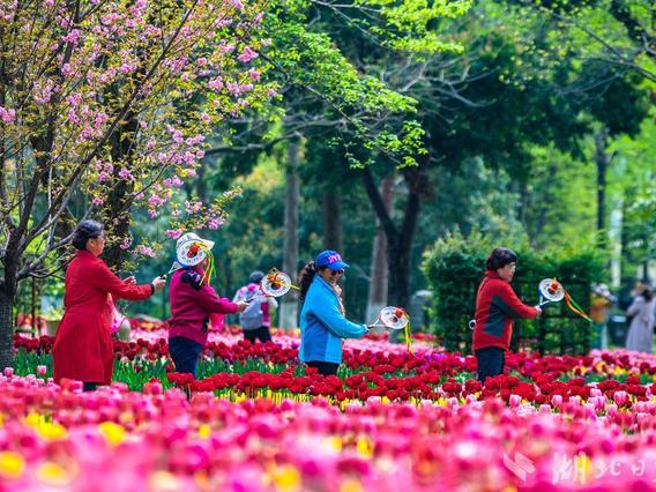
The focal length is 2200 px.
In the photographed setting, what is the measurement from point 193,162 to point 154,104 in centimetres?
84

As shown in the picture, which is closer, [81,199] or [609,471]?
[609,471]

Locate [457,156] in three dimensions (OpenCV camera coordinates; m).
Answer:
(2.86, -1.97, 48.55)

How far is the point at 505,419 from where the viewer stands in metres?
11.3

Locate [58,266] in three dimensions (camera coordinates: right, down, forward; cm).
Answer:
(-278, 21, 2268)

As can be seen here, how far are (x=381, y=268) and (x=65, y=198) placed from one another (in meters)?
36.7

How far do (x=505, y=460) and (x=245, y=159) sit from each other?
3940 centimetres

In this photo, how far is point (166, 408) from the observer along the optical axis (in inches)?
427

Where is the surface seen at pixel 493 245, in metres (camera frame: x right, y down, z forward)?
(3.34, -0.01, 44.42)

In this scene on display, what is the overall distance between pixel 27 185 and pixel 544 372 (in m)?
7.39

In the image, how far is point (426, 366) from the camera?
24508mm

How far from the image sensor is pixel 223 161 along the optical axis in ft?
163

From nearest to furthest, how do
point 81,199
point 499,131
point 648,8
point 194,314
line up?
point 194,314 → point 81,199 → point 648,8 → point 499,131

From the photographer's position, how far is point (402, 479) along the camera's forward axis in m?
7.56

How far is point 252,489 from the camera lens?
22.7ft

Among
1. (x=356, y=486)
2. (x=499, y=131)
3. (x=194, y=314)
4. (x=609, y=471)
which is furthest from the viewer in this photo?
(x=499, y=131)

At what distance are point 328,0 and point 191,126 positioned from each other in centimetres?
1979

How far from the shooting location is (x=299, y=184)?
60189mm

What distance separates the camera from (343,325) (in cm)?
1963

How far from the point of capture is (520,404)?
16773 mm

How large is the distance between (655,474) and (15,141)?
11.1 meters

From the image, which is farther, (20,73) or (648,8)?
(648,8)

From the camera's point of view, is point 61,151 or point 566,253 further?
point 566,253
